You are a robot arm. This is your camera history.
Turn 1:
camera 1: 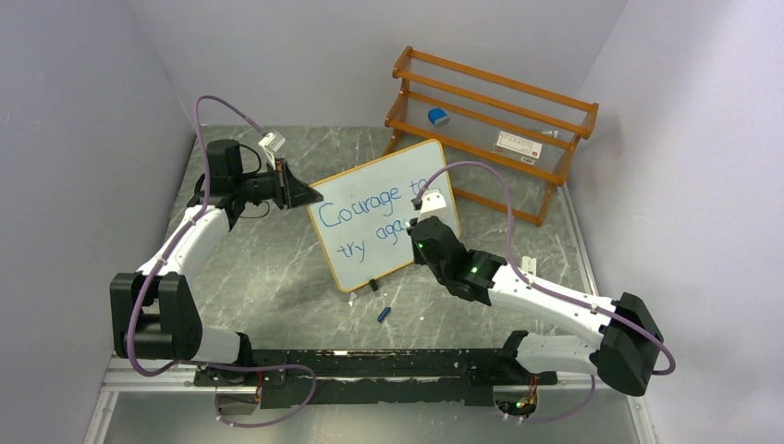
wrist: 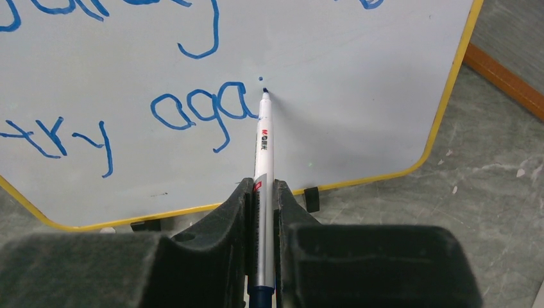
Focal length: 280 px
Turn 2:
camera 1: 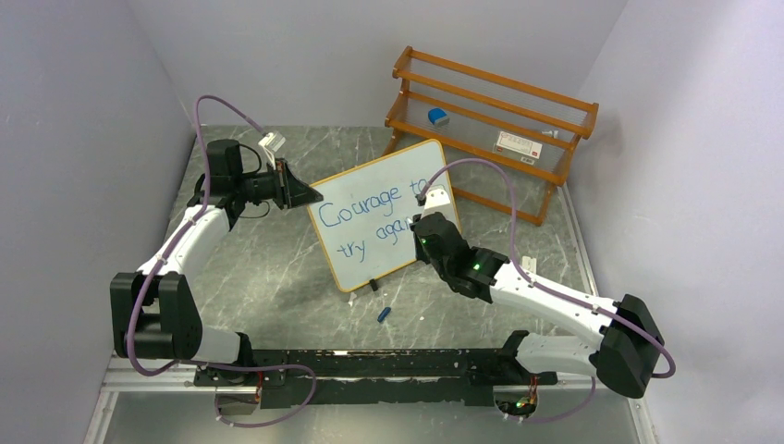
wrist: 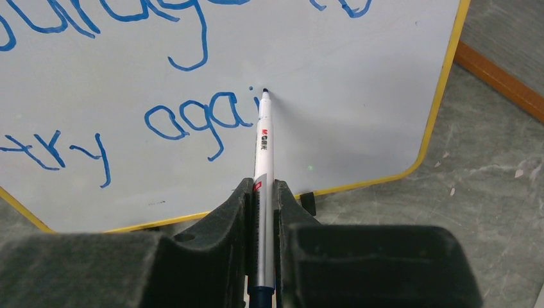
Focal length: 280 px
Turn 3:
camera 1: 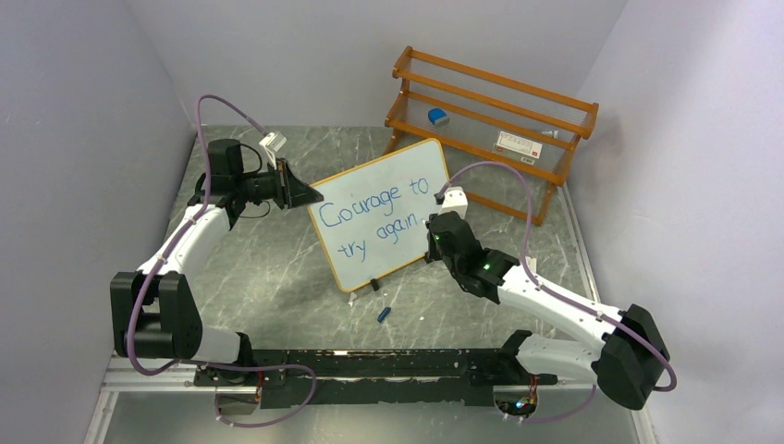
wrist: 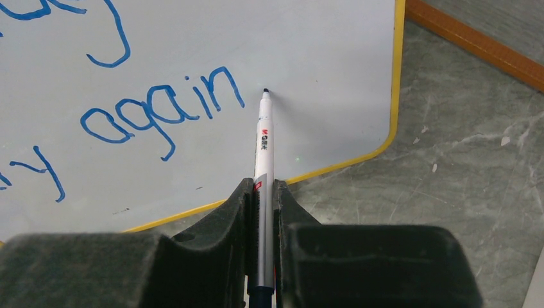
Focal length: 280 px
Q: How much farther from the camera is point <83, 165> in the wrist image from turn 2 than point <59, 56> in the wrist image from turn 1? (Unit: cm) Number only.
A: 5
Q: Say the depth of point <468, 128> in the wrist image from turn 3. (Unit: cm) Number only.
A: 28
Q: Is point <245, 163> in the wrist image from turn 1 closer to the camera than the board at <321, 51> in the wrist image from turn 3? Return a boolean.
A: false
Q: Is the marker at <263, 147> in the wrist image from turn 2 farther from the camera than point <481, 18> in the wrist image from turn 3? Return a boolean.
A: false
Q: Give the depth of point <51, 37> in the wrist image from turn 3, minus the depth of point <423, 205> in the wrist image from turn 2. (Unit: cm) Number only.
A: -14
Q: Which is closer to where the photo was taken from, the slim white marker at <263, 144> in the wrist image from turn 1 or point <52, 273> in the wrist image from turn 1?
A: point <52, 273> in the wrist image from turn 1
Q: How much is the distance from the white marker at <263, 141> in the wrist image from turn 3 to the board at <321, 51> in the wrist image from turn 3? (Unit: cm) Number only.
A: 7
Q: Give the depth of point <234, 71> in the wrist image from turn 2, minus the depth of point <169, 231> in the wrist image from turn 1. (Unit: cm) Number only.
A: -10
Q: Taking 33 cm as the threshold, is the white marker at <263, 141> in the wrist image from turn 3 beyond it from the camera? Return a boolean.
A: false
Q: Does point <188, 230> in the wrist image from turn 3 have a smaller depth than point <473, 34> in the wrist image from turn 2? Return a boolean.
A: true
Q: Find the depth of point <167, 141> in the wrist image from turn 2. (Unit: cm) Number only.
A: 20
